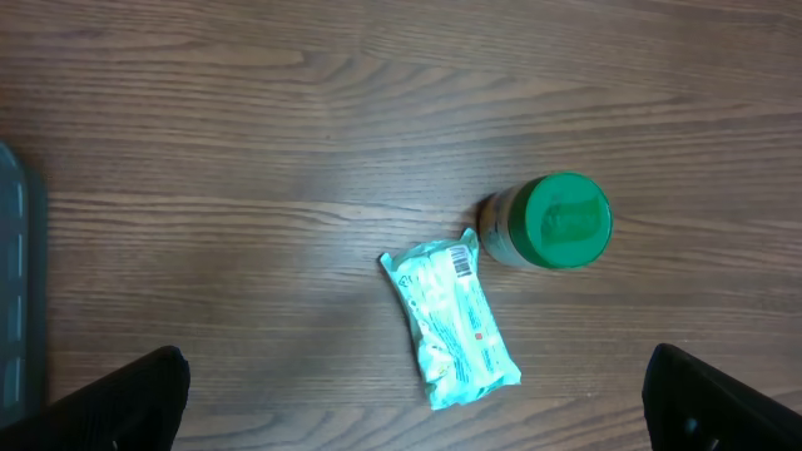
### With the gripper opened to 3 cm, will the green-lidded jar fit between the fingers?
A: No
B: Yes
A

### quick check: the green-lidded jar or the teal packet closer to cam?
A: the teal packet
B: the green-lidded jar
B

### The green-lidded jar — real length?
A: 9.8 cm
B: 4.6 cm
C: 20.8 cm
A

